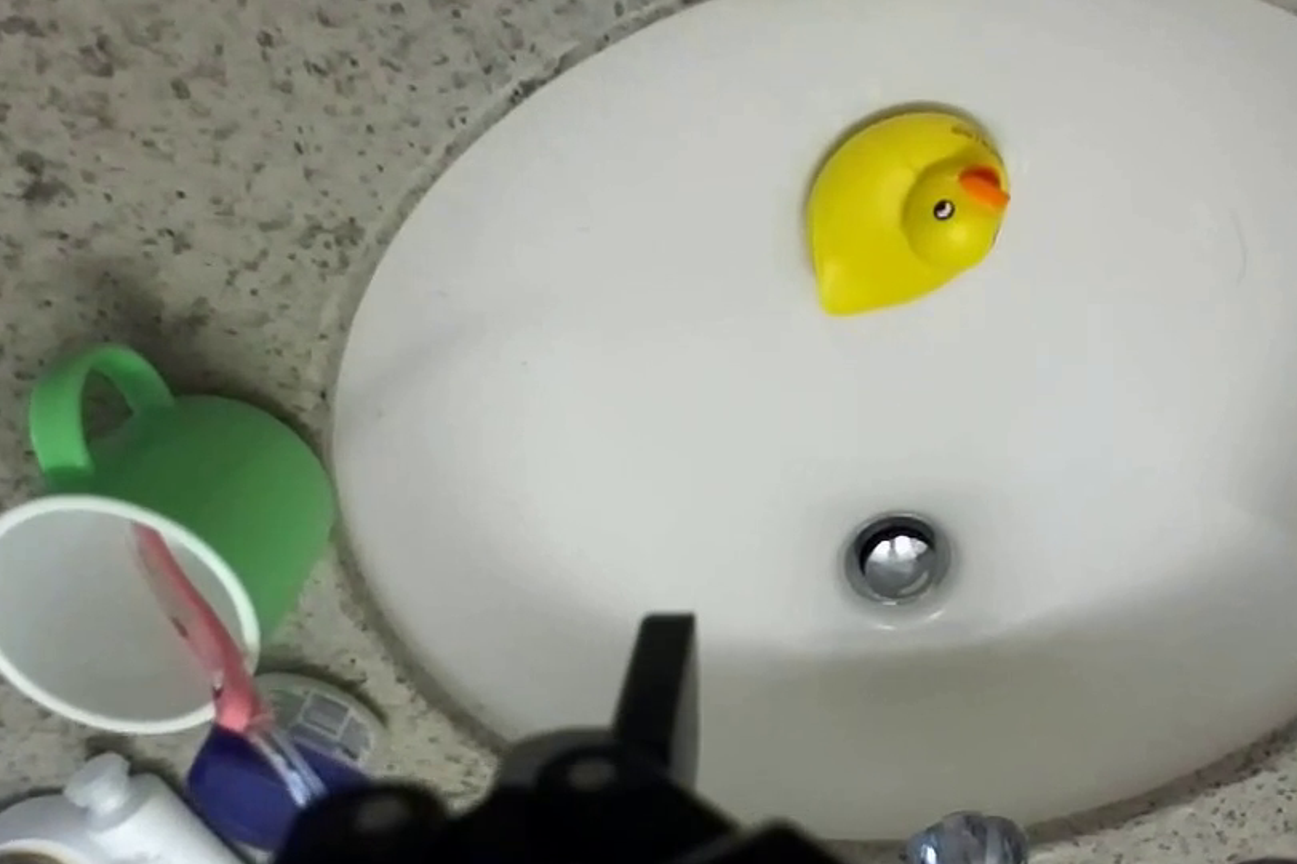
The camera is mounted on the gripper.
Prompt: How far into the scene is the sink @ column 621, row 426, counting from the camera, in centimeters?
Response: 41.9 centimeters.

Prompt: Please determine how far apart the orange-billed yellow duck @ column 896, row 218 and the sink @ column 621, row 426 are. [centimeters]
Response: 12.2 centimeters.

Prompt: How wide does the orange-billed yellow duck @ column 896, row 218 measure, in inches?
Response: 2.6 inches.

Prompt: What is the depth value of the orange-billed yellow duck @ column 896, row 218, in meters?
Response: 0.373 meters.

